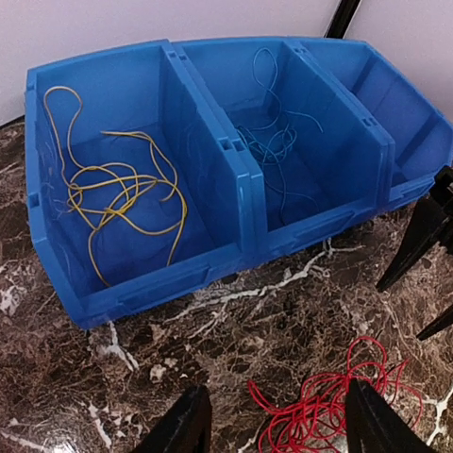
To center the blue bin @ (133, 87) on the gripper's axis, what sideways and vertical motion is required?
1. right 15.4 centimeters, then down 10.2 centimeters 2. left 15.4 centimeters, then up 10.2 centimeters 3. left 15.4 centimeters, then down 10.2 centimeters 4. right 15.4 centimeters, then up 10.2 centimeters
2
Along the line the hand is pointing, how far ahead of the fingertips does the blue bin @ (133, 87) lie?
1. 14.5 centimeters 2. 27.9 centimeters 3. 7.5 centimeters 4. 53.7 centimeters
2
